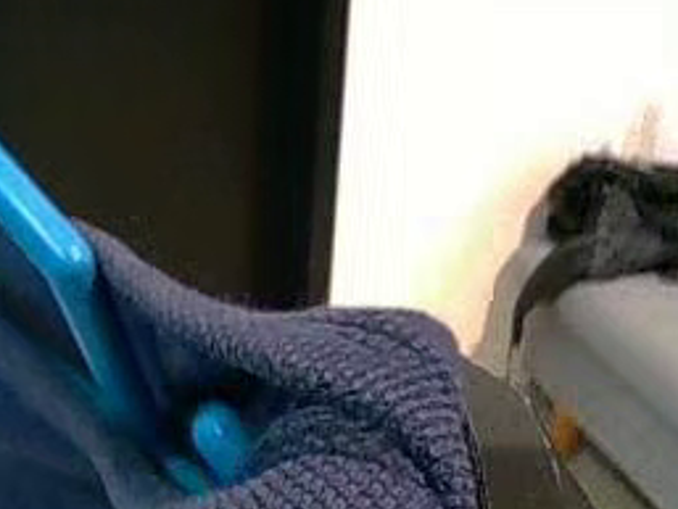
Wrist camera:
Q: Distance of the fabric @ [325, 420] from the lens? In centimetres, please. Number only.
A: 7.9
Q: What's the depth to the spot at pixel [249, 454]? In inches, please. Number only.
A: 3.4
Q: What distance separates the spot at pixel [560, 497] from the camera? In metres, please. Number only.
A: 0.080
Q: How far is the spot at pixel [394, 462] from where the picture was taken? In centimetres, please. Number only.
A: 7.7
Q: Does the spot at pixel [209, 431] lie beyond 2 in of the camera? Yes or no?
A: Yes
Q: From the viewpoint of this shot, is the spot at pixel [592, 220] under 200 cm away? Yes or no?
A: Yes
